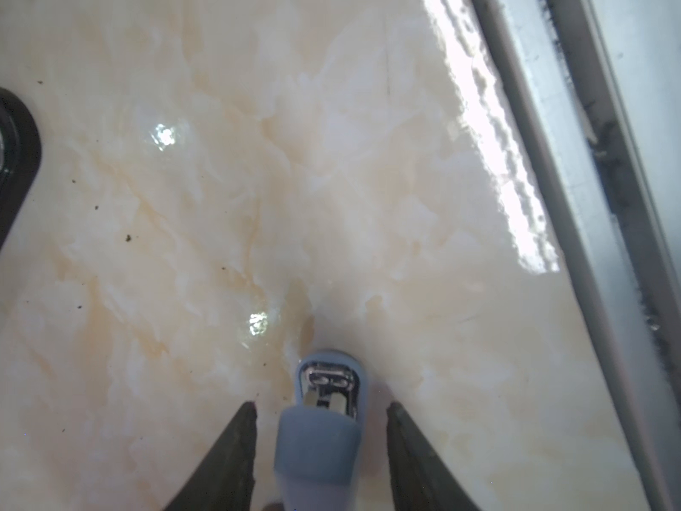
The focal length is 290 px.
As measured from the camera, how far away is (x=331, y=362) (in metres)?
0.107

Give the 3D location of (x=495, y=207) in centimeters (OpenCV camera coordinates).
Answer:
(4.8, -1.4, 9.3)

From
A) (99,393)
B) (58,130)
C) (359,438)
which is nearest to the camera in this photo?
(359,438)

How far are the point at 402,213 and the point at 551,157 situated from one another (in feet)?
0.144

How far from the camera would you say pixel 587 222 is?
9.0 cm

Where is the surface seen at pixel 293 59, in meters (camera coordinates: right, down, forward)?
(-0.016, -0.059, 0.091)

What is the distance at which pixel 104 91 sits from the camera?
102 mm

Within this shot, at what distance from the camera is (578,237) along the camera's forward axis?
0.299 feet

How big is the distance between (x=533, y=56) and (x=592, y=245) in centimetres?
5.4

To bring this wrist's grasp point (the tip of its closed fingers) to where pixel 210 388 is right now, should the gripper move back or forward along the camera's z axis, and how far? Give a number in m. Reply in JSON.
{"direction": "forward", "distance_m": 0.031}

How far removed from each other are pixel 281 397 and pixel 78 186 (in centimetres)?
12.0

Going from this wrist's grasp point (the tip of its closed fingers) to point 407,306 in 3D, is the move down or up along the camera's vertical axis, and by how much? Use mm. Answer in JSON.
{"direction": "up", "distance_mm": 34}

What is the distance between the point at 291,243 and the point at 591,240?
3.69 inches

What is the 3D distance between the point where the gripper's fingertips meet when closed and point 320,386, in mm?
10

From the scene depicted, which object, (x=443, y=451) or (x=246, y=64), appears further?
(x=443, y=451)

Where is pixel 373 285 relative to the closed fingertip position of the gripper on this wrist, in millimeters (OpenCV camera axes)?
(19, -40, 10)

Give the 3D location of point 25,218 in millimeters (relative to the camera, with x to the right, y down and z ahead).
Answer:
(-145, -16, 121)

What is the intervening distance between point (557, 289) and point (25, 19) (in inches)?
8.32

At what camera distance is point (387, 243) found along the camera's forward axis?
0.327ft

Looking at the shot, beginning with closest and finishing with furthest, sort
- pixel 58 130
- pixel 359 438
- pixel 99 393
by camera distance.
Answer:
pixel 359 438
pixel 58 130
pixel 99 393

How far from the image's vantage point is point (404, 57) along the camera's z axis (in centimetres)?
8.7

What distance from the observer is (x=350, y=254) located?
10.2cm

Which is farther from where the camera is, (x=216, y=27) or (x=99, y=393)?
(x=99, y=393)

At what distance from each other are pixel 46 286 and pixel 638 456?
247mm

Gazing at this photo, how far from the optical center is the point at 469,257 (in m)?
0.097

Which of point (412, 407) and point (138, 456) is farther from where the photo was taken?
point (138, 456)

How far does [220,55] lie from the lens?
94mm
